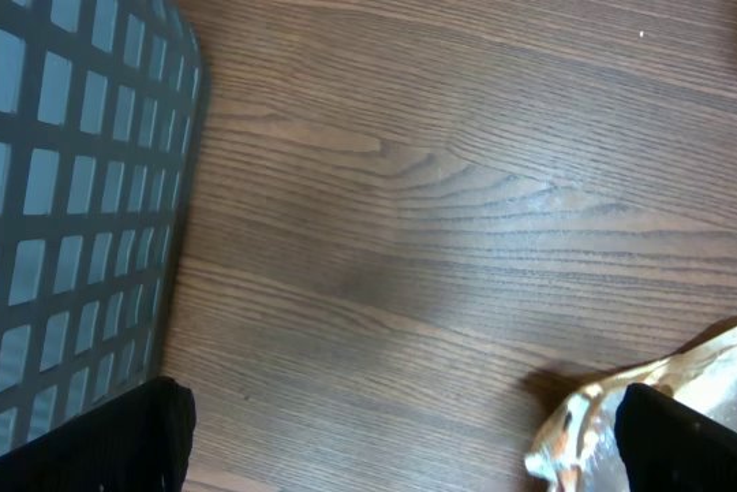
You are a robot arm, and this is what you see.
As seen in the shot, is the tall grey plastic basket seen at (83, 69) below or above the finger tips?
Above
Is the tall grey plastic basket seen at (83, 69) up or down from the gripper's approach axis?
Up
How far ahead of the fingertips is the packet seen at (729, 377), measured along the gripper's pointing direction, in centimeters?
About 18.1 centimeters
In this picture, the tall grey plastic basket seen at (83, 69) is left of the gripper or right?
Left
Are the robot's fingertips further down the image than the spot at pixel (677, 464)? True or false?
False
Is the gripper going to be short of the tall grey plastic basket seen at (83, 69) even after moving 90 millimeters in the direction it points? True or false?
True
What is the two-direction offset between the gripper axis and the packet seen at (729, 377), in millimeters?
247 millimeters to the right / 159 millimeters down
